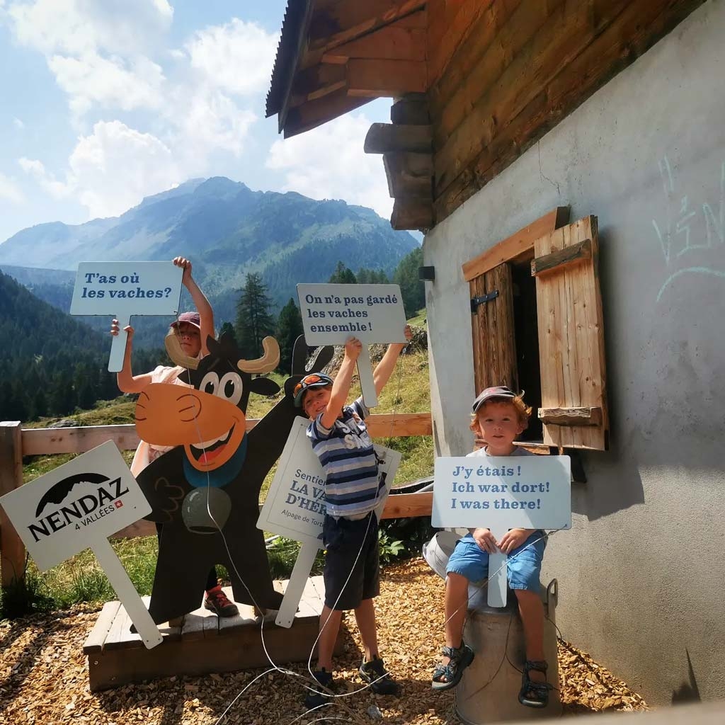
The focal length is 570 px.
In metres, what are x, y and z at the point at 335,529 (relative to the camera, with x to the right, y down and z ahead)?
(-0.13, 0.82, 2.80)

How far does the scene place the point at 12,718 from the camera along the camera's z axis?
9.00 ft

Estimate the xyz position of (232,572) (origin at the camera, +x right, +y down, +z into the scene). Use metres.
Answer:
(-0.71, 1.14, 3.09)

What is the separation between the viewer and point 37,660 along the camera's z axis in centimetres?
326

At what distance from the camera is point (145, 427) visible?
2918 mm

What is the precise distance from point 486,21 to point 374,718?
4.54 m

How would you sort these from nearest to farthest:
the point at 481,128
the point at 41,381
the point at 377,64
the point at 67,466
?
the point at 67,466 → the point at 481,128 → the point at 377,64 → the point at 41,381

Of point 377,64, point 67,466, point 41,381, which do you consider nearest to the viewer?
point 67,466

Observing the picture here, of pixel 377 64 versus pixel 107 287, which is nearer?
pixel 107 287

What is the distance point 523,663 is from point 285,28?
4.42m

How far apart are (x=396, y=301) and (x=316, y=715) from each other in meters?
2.06

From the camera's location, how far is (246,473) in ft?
10.4

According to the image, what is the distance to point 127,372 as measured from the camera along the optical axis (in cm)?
298

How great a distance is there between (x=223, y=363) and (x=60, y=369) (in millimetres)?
47514

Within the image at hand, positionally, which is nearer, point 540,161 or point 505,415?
point 505,415

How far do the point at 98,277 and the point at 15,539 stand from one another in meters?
2.15

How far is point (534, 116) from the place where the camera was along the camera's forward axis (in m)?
3.62

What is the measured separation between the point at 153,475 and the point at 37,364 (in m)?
58.9

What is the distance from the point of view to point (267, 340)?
315cm

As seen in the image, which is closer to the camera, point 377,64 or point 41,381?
point 377,64

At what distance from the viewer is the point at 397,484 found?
657cm

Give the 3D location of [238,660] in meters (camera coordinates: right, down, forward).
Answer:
(-0.67, 1.62, 3.08)

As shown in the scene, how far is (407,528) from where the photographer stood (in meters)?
5.33
